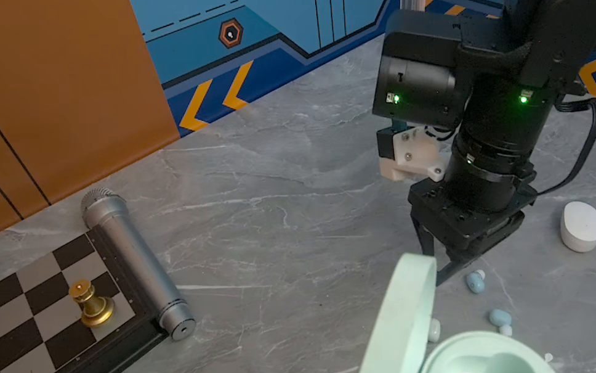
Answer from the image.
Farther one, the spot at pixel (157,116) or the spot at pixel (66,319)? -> The spot at pixel (157,116)
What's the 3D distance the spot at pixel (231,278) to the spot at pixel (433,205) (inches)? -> 10.4 inches
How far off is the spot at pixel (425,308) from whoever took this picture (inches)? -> 4.0 inches
